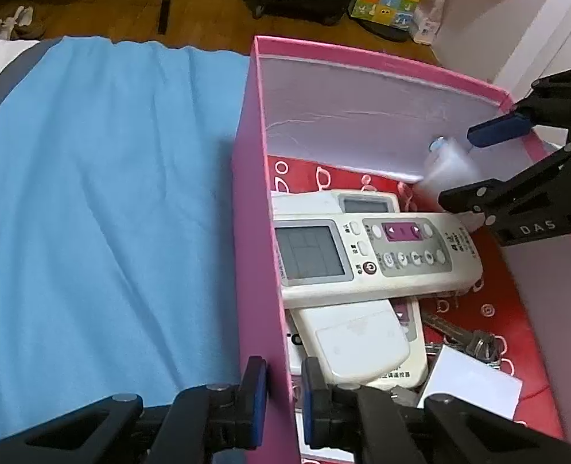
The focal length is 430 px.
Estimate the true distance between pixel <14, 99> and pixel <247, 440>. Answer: I'd say 0.371 m.
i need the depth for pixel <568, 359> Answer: About 0.229 m.
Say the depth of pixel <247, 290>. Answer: Roughly 0.213 m.
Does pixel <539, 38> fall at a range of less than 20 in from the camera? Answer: no
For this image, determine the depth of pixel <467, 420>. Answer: Approximately 0.080 m.
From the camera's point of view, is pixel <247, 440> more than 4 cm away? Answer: yes
